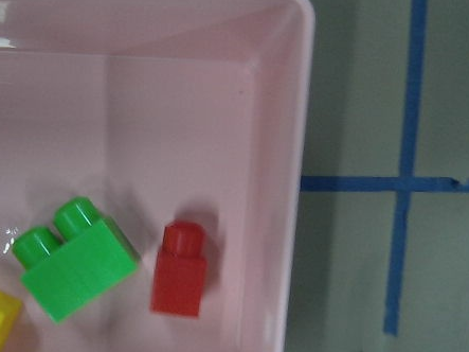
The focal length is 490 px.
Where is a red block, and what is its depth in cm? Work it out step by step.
Pixel: (180, 270)
Edge pixels: (174, 315), (188, 222)
Size in the image = √((188 - 174)² + (315 - 222)²) = 94 px
True size ≈ 6.0 cm
Depth = focal length · true size / size in the image = 490 · 6.0 / 94 = 31.3 cm
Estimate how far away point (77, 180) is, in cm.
32.3
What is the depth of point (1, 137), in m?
0.319
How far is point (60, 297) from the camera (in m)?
0.300
